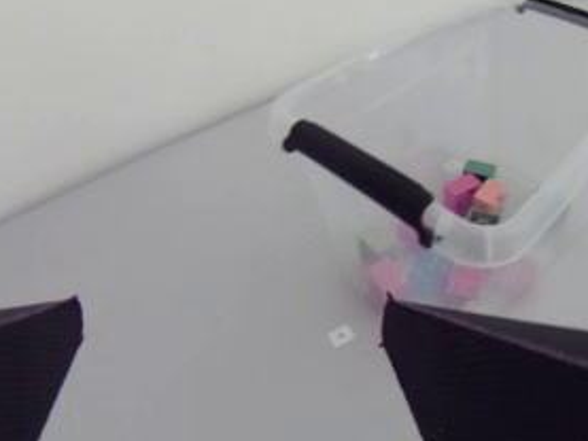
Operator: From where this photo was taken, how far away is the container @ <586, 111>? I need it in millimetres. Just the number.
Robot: 381
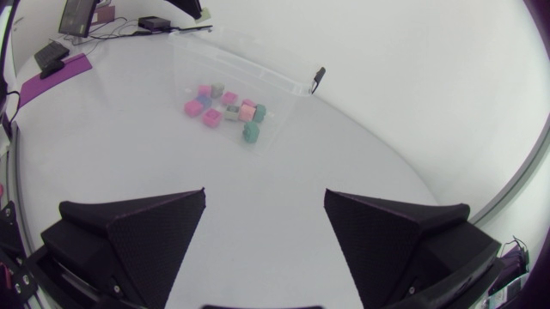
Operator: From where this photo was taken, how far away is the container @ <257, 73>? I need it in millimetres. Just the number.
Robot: 265
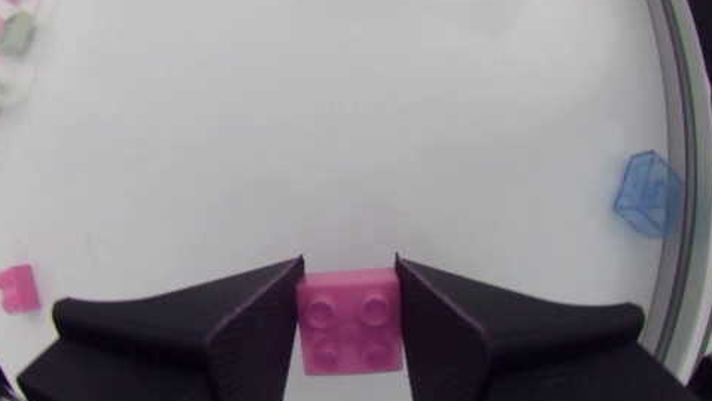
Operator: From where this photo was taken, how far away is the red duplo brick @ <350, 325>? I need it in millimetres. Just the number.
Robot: 95
